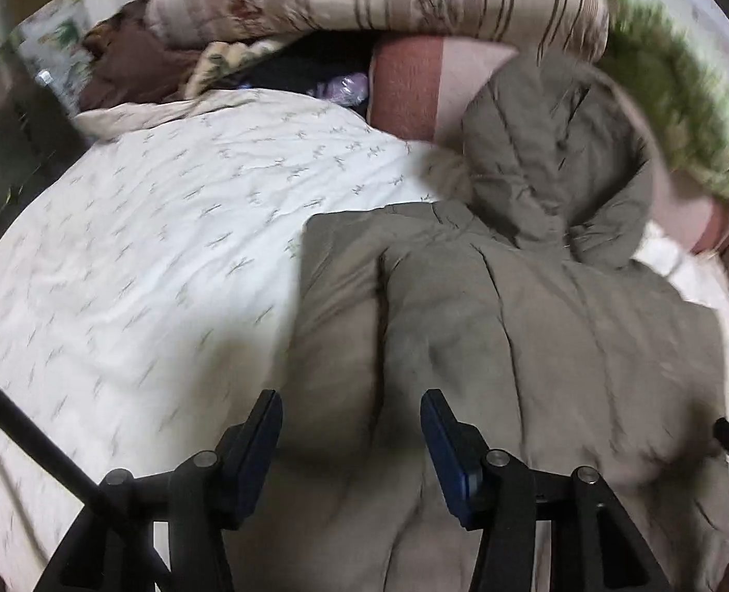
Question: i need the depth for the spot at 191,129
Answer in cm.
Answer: 38.2 cm.

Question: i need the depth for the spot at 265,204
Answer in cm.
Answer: 30.8 cm.

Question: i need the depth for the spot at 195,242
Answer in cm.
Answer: 27.4 cm.

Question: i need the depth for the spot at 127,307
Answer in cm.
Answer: 22.6 cm.

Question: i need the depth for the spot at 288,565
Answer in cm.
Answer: 11.6 cm.

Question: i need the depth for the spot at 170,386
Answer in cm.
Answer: 19.1 cm.

